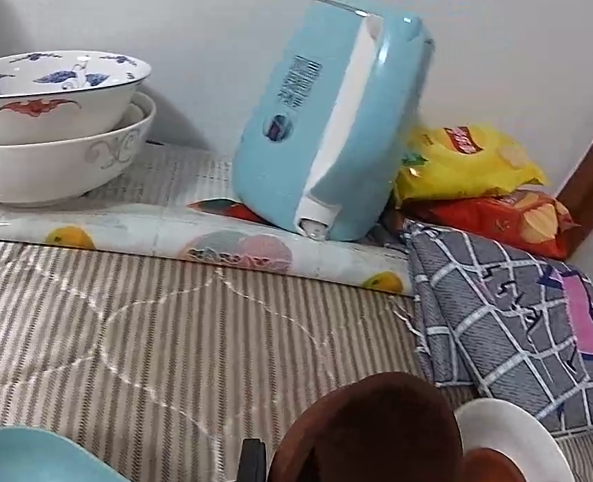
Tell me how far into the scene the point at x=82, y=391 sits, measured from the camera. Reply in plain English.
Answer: Depth: 8.3 in.
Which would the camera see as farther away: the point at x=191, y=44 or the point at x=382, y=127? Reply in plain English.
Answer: It would be the point at x=191, y=44.
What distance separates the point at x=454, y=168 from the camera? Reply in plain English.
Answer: The camera is 16.4 in from the point at x=454, y=168.
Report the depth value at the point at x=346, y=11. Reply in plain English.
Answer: The depth is 11.4 in.
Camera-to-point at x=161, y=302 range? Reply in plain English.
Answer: It's about 11.0 in away.
